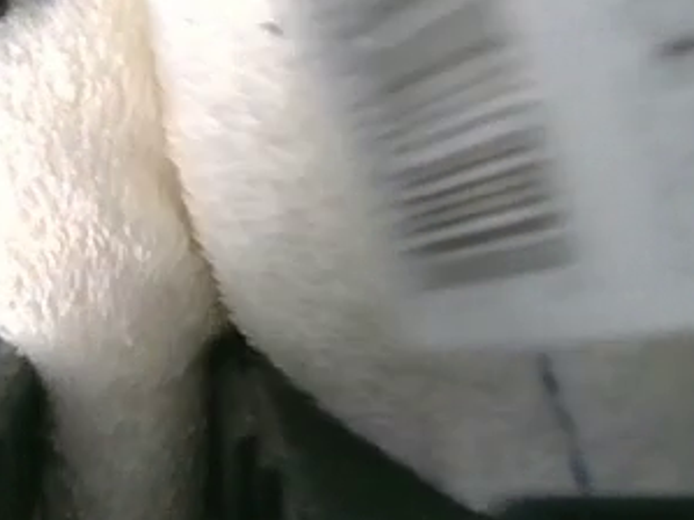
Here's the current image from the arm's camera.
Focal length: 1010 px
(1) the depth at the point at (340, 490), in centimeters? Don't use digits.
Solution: nine centimetres
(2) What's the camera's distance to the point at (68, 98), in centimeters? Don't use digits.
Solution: twelve centimetres
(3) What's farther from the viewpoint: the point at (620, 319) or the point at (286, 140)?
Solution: the point at (286, 140)
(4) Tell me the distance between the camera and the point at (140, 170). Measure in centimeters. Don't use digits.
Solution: twelve centimetres
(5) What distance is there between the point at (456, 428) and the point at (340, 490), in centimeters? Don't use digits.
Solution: two centimetres
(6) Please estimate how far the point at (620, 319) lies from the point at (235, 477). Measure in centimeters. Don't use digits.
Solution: four centimetres
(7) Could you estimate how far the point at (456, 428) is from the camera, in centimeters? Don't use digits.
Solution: ten centimetres
